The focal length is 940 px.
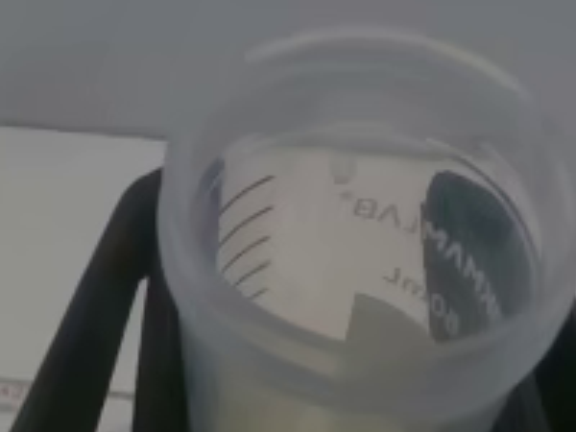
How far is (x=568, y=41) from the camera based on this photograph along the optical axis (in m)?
0.348

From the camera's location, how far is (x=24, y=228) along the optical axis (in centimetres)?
35.2

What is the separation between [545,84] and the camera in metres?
0.361

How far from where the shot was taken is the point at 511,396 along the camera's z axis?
9.0 centimetres

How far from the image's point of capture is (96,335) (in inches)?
3.75

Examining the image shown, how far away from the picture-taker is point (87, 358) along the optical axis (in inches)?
3.63

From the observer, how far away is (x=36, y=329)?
1.043 ft

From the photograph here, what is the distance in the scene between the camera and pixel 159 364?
0.095 m
